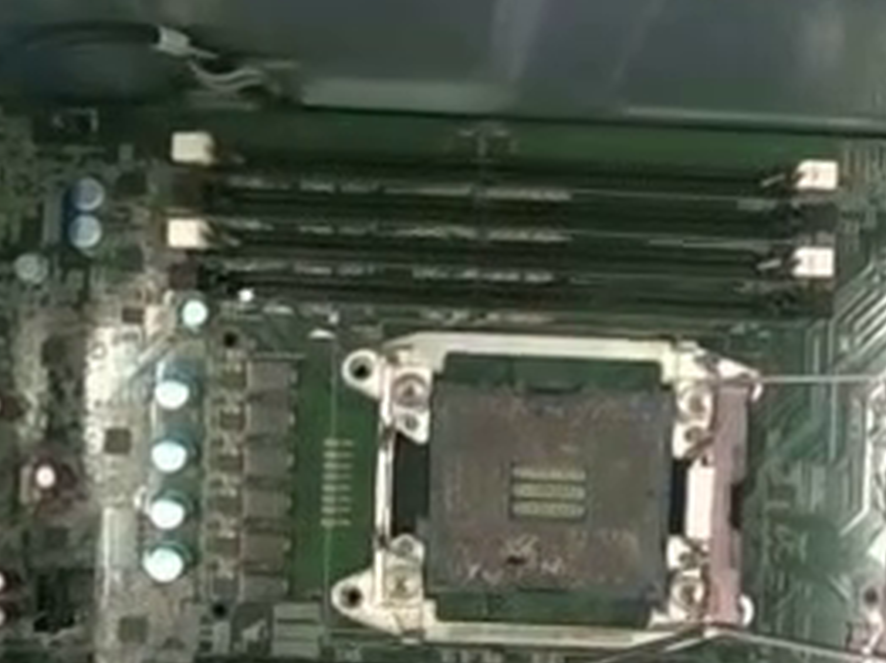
Does the cpu socket at (559, 471) stretch wider than 4.6 cm? Yes or no? Yes
What distance separates the motherboard from the camera? Answer in a sentence. The motherboard sits 33.2 cm from the camera.
